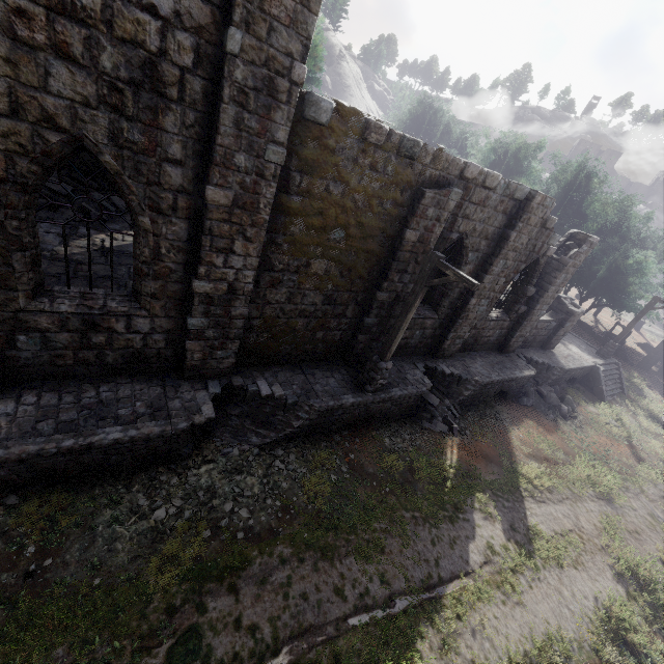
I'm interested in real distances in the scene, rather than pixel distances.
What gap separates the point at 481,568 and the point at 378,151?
1064 cm

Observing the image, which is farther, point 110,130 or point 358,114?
point 358,114

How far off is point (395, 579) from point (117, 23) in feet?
36.9

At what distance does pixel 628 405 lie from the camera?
2122 cm

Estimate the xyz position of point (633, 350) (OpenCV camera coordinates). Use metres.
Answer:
(29.99, 1.81, 33.03)

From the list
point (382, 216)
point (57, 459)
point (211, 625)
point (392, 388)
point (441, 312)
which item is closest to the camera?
point (211, 625)

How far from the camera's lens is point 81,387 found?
294 inches

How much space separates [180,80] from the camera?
210 inches

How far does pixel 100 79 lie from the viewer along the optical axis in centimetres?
490

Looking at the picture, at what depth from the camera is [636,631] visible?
8.51 meters

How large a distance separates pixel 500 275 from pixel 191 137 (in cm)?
1128

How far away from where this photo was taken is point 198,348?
8.20m

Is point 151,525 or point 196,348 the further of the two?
point 196,348

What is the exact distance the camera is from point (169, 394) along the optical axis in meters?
8.10

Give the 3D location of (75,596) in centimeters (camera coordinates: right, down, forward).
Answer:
(-421, 433, 544)

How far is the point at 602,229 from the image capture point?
111 feet

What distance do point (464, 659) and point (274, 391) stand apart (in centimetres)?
702

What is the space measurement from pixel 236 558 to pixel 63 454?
3877mm

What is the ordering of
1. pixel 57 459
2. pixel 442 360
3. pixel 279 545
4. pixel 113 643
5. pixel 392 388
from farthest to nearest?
pixel 442 360 → pixel 392 388 → pixel 279 545 → pixel 57 459 → pixel 113 643

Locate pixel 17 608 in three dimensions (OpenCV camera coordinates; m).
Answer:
(-4.84, 4.25, 5.10)

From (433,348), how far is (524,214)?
5973 millimetres

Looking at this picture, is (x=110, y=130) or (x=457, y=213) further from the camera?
(x=457, y=213)

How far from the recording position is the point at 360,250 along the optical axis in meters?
9.20
